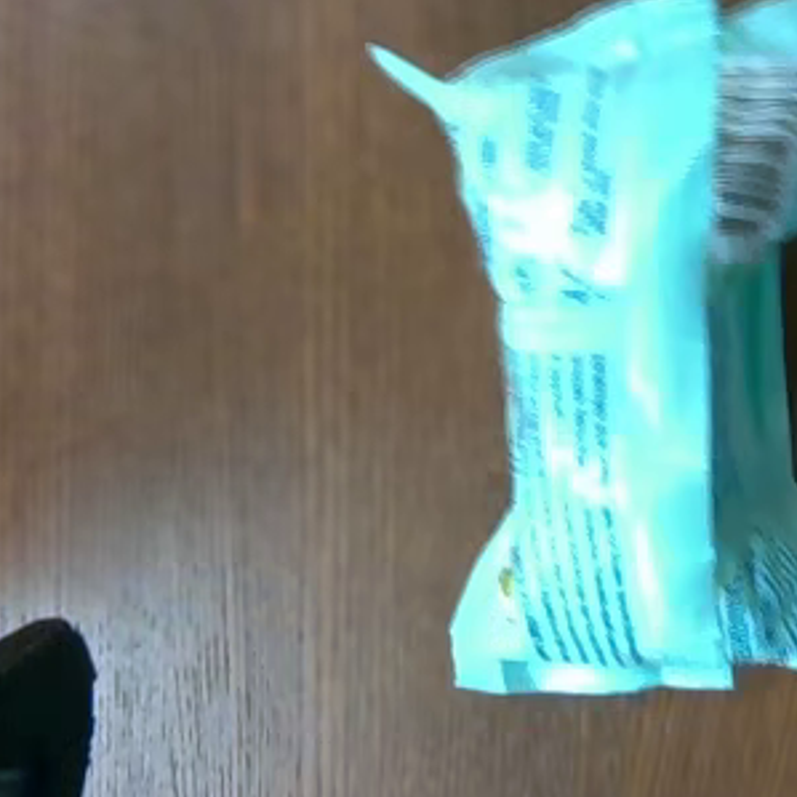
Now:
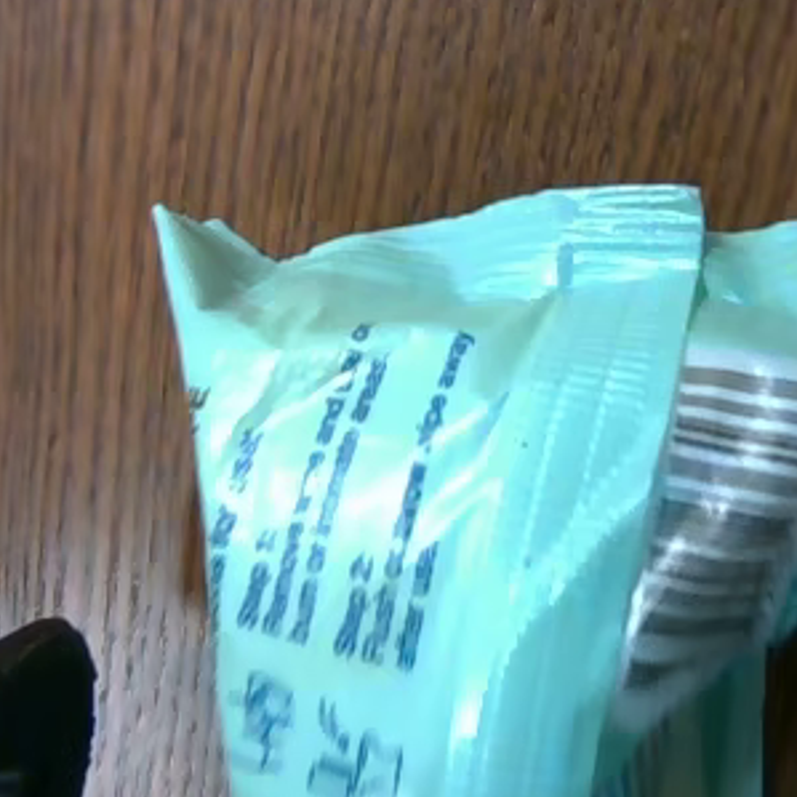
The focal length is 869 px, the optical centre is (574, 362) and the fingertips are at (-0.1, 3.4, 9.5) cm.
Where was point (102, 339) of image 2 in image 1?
[316, 163]
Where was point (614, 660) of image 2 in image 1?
[709, 215]
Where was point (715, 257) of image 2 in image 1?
[725, 26]
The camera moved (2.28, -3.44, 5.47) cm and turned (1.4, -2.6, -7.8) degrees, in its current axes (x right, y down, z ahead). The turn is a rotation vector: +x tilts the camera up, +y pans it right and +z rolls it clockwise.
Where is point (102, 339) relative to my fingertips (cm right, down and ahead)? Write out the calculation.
Match in image 1: (316, 163)
Lens distortion: small
With the camera's turn undone = (316, 163) rotated by (-1.4, 2.6, 7.8) degrees = (387, 157)
Parallax in x = 387 - 102 = 285 px
Pixels from centre = 387 - 574 = -187 px
Depth = (focal length · move right - pixels from centre · move ahead) / parallax = (869 · 2.28 - (-187) · 5.47) / 285 = (1981.32 - (-1022.89)) / 285 = 3004.21 / 285 = 10.5 cm
Right of the camera = (x - centre x) · depth / focal length = (102 - 574) · 10.5 / 869 = -5.7 cm
Down from the camera = (y - centre y) · depth / focal length = (339 - 362) · 10.5 / 869 = -0.3 cm
Offset = (right, down, depth) - fingertips = (-5.7, -0.3, 10.5) - (-0.1, 3.4, 9.5) = (-5.6, -3.7, 1.0) cm
Is that point where the fingertips would close? no
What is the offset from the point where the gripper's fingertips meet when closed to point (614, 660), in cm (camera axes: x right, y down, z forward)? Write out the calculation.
Match in image 1: (709, 215)
Lens distortion: small
With the camera's turn undone = (709, 215) rotated by (-1.4, 2.6, 7.8) degrees = (766, 258)
Parallax in y = 258 - 660 = -402 px
Pixels from centre = 258 - 362 = -104 px
Depth = (focal length · move down - pixels from centre · move ahead) / parallax = (869 · (-3.44) - (-104) · 5.47) / (-402) = (-2989.36 - (-568.88)) / (-402) = -2420.48 / (-402) = 6.0 cm
Right of the camera = (x - centre x) · depth / focal length = (614 - 574) · 6.0 / 869 = 0.3 cm
Down from the camera = (y - centre y) · depth / focal length = (660 - 362) · 6.0 / 869 = 2.1 cm
Offset = (right, down, depth) - fingertips = (0.3, 2.1, 6.0) - (-0.1, 3.4, 9.5) = (0.4, -1.3, -3.5) cm
Is that point where the fingertips would close? no
